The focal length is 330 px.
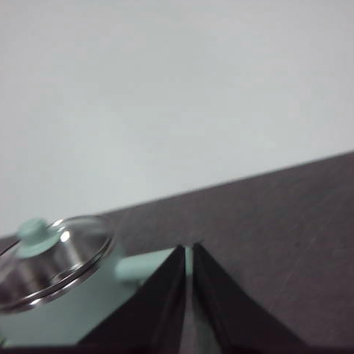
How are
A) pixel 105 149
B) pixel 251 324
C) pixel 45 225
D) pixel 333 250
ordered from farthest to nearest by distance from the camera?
pixel 105 149 → pixel 333 250 → pixel 45 225 → pixel 251 324

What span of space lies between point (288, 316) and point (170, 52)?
20.87 inches

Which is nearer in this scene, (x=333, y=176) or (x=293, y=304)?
(x=293, y=304)

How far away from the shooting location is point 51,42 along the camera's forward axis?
70.1 cm

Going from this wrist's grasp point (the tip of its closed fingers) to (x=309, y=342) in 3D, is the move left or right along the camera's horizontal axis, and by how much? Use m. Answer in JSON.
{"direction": "right", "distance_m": 0.134}

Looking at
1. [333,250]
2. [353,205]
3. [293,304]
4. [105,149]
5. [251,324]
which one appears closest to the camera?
[251,324]

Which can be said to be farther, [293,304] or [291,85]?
[291,85]

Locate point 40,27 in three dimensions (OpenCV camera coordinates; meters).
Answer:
(-0.280, -0.306, 0.693)

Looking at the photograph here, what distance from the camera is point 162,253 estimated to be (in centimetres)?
35.7

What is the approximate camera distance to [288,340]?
67mm

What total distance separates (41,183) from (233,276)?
22.00 inches

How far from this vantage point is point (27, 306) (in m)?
0.31

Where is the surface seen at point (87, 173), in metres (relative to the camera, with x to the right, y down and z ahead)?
(-0.215, -0.008, 0.805)

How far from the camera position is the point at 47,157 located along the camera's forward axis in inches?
31.49

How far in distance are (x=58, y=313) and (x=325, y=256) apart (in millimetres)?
341

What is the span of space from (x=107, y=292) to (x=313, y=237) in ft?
1.03

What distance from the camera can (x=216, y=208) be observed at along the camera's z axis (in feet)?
2.20

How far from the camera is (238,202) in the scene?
66.8 centimetres

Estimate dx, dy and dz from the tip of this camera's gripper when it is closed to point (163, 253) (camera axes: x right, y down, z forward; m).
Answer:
(-0.019, 0.053, 0.234)

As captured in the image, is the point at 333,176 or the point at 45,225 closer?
the point at 45,225

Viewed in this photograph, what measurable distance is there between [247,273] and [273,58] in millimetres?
431

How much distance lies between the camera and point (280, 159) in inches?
29.06

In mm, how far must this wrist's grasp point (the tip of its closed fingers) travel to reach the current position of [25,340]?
289

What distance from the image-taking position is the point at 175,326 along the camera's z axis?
0.315 ft

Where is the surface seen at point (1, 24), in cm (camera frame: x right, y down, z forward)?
(-36.1, -31.6, 69.8)

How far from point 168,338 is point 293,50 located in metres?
0.68

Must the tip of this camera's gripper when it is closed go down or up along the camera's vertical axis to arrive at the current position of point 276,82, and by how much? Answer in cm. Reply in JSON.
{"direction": "up", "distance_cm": 22.3}
